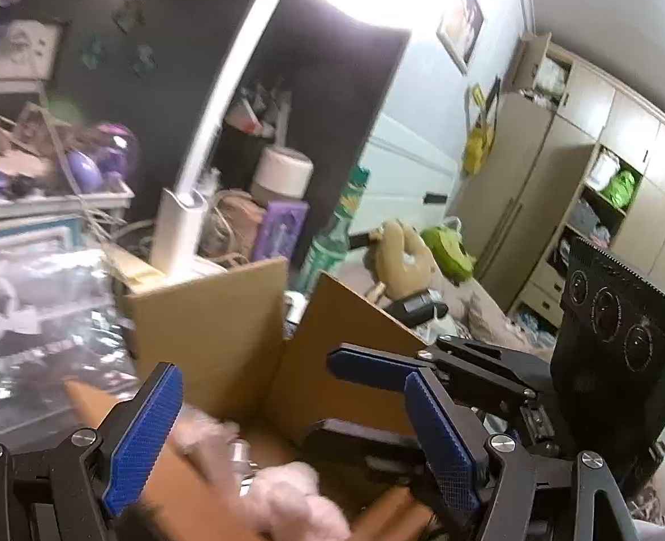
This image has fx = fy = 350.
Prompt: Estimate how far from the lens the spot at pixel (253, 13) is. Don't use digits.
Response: twelve inches

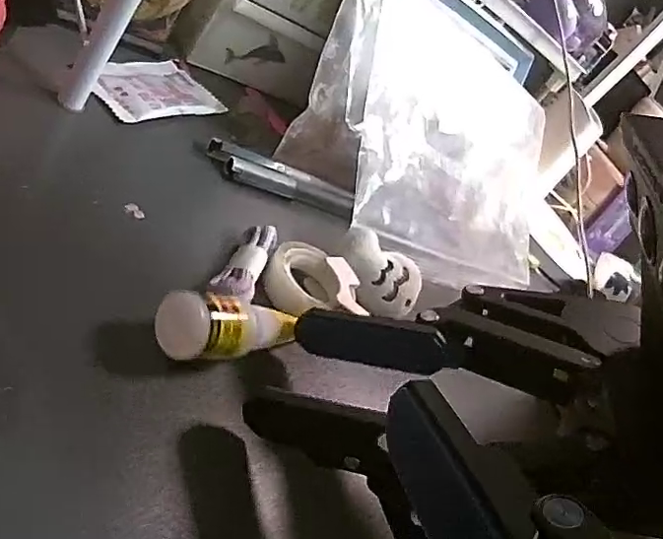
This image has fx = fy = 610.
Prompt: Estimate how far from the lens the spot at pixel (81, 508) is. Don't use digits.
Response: six inches

